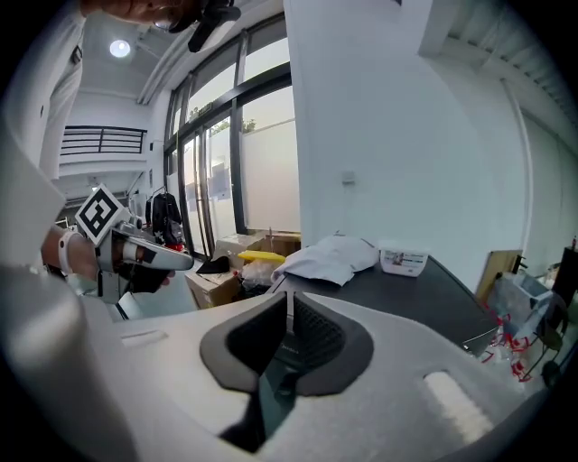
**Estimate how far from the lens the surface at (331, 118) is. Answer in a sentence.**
The surface at (331, 118) appears at a camera distance of 0.802m.

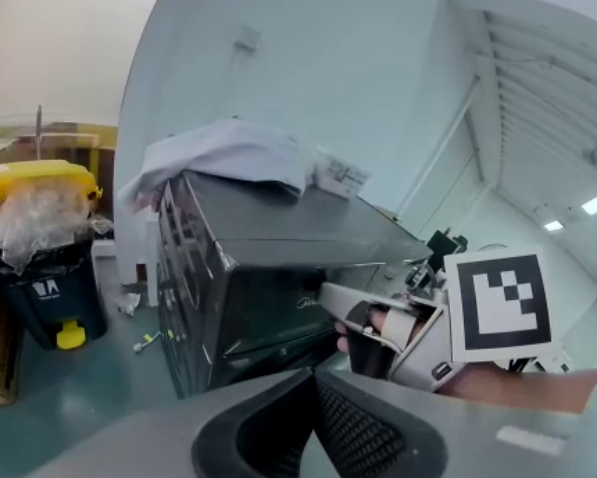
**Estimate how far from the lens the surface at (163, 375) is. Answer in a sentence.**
The surface at (163, 375) appears at a camera distance of 0.665m.

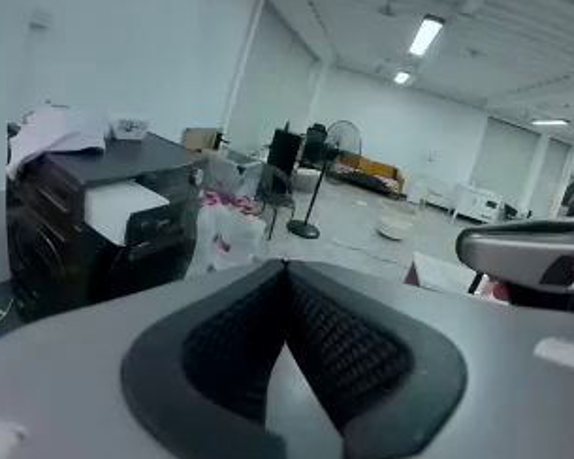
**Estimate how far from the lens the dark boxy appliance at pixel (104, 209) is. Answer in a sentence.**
The dark boxy appliance at pixel (104, 209) appears at a camera distance of 0.617m.

